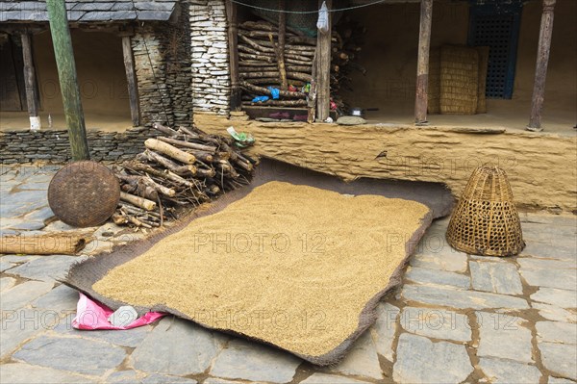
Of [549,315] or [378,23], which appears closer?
[549,315]

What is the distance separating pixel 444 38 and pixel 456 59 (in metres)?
0.49

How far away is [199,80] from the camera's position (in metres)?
7.32

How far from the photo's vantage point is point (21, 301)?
12.4 ft

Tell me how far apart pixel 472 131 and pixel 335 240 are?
2.58 metres

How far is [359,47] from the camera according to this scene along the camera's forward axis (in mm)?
7816

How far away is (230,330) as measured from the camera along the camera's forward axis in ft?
10.4

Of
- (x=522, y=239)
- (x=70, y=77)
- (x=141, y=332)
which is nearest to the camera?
(x=141, y=332)

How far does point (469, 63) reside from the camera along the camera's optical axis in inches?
306

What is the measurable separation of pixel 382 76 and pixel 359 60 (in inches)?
20.9

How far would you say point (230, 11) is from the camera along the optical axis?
688 cm

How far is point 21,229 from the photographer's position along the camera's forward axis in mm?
5379

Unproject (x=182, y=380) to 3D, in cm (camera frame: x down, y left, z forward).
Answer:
(118, 66, 284)

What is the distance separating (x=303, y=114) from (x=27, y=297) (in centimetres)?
453

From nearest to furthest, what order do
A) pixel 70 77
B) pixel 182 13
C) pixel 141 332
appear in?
pixel 141 332 < pixel 70 77 < pixel 182 13

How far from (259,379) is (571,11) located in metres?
7.58

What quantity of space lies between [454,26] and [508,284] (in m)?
5.37

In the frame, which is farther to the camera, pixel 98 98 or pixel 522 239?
pixel 98 98

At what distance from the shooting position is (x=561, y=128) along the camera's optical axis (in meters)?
6.16

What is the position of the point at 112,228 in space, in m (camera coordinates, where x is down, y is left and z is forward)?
(0.43, 2.05, 5.33)

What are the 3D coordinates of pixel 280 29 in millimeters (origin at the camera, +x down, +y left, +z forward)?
(-2478, 125, 6945)

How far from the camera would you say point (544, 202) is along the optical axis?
5945 millimetres

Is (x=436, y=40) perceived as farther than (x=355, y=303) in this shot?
Yes
